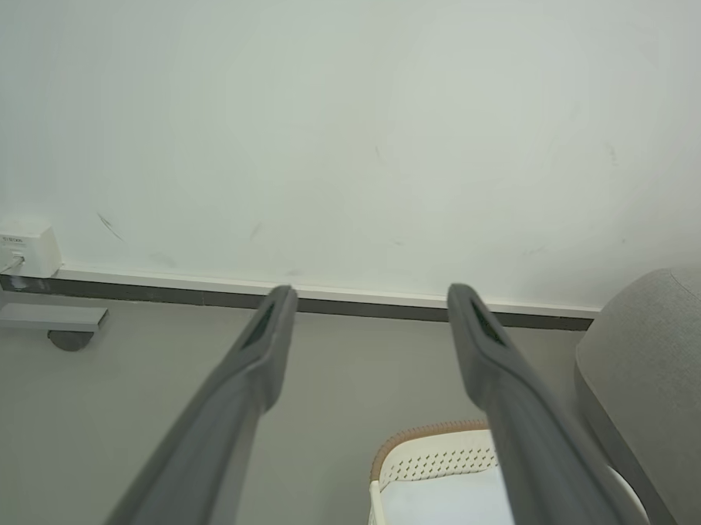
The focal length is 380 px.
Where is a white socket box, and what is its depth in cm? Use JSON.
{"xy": [24, 250], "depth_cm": 66.1}
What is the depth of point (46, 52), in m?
0.540
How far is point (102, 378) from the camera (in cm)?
63.1
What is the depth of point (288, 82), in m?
0.592
